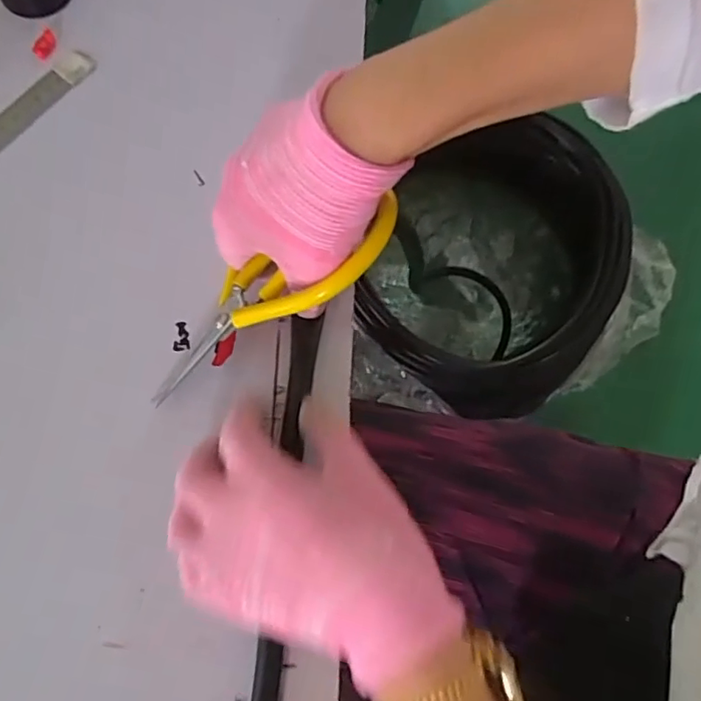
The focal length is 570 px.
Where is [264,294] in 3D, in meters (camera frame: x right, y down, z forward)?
(-0.047, -0.029, 0.301)

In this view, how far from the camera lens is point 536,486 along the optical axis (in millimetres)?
407

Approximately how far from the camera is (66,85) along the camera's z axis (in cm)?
37.1

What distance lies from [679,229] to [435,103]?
1.070 meters

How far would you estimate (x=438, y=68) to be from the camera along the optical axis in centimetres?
24.1

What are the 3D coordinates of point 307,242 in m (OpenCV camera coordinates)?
(-0.021, -0.049, 0.267)

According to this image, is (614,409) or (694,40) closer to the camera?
(694,40)

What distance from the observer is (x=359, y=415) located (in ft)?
1.388

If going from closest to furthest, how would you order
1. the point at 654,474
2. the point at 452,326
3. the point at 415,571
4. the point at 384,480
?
the point at 415,571, the point at 384,480, the point at 654,474, the point at 452,326

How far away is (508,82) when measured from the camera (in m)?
0.244

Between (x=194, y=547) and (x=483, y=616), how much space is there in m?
0.235

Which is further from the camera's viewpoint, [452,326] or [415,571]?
[452,326]

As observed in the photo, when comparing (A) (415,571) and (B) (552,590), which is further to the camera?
(B) (552,590)

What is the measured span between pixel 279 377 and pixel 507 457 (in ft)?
0.611

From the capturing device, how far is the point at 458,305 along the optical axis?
3.628 ft

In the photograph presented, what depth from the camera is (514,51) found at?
0.239 meters

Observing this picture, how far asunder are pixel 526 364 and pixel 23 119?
809mm

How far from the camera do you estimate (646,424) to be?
1.104 metres

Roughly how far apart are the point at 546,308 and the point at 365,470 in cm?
94.9

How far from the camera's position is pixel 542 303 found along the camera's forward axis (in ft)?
3.752

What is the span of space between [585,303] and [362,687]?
33.60 inches

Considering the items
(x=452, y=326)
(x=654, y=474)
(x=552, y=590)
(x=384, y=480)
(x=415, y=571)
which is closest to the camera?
(x=415, y=571)

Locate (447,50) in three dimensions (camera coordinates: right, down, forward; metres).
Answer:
(0.037, -0.118, 0.241)
